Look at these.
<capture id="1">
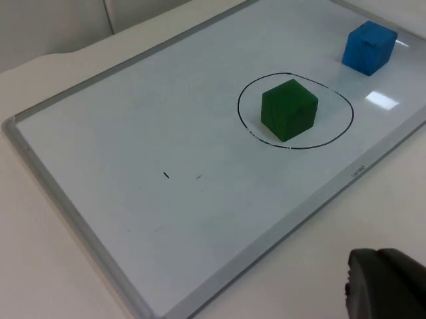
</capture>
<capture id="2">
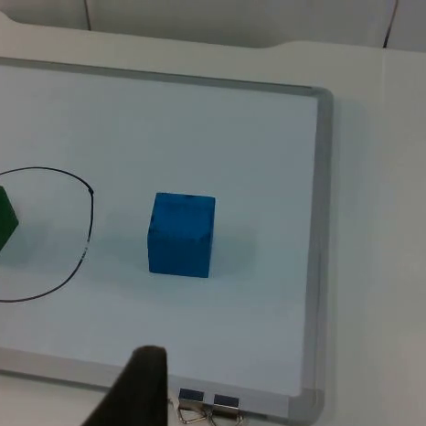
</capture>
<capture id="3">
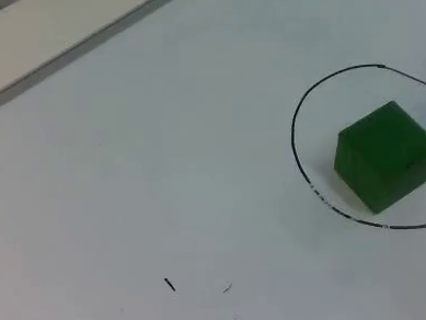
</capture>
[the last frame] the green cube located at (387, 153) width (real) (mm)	69
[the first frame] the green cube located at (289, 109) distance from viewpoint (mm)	490
